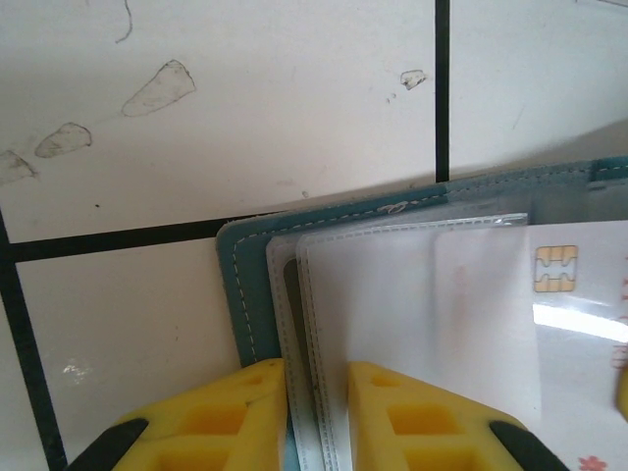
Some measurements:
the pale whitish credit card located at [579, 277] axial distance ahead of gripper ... 9 millimeters
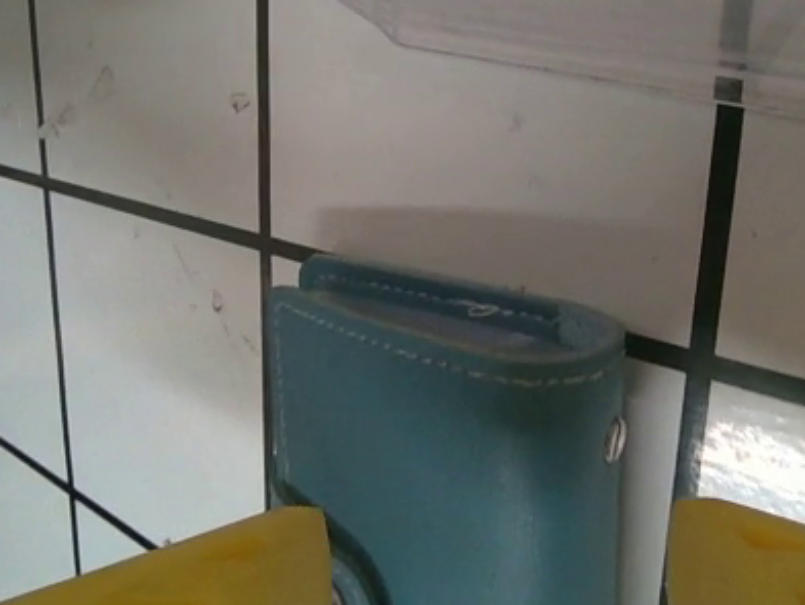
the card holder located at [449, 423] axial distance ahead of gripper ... 27 millimeters
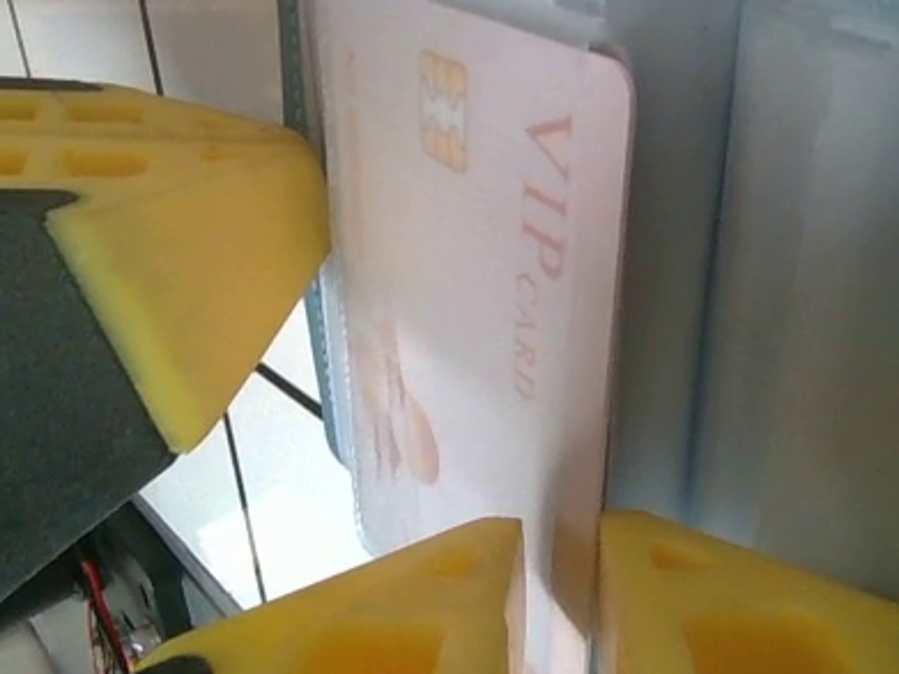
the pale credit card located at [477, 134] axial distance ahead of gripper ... 15 millimeters
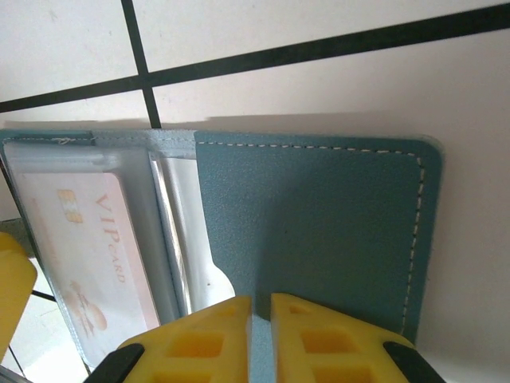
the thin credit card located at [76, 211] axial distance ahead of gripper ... 18 millimeters
